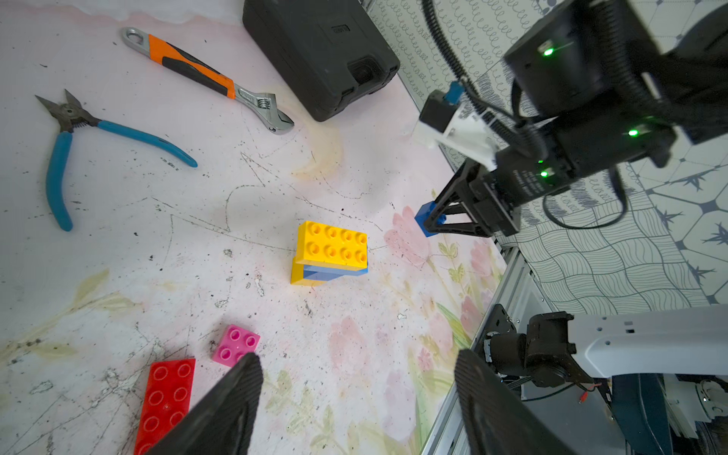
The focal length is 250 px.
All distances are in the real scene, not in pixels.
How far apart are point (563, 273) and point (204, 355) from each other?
2.535ft

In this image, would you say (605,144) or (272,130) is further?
(272,130)

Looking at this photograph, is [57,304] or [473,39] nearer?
[57,304]

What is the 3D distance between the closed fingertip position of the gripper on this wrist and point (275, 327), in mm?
221

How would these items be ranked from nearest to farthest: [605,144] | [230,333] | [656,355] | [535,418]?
1. [535,418]
2. [605,144]
3. [230,333]
4. [656,355]

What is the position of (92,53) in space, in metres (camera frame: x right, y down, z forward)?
(-0.280, -0.166, 0.268)

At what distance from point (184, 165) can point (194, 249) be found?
0.300 ft

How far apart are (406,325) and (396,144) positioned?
12.80 inches

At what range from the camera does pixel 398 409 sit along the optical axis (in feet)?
1.116

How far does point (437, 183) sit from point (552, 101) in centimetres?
36.6

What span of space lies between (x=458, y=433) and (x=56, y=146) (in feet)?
1.880

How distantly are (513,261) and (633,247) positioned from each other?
0.719ft

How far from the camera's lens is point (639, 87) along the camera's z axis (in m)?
0.176

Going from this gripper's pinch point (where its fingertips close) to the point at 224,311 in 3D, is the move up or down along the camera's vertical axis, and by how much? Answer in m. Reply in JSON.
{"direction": "down", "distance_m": 0.036}

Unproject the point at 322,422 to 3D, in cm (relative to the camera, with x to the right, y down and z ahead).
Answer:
(-4.0, 20.9, 28.3)

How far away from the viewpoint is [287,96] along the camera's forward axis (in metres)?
0.399

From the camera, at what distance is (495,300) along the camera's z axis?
0.549 metres

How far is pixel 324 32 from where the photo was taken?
15.61 inches

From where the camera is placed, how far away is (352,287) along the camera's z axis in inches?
14.15

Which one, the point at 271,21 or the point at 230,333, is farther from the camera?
the point at 271,21

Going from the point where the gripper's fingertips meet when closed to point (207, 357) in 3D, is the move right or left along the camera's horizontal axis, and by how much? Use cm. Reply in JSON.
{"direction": "left", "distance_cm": 14.5}

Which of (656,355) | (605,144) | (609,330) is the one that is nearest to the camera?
(605,144)

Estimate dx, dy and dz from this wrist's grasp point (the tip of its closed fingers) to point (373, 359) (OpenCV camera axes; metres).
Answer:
(0.019, 0.123, 0.247)

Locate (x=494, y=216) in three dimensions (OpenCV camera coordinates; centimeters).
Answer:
(13.5, -0.5, 25.4)

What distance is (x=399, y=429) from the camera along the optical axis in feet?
1.090

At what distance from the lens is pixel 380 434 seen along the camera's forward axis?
31.6 centimetres

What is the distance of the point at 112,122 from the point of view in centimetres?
25.3
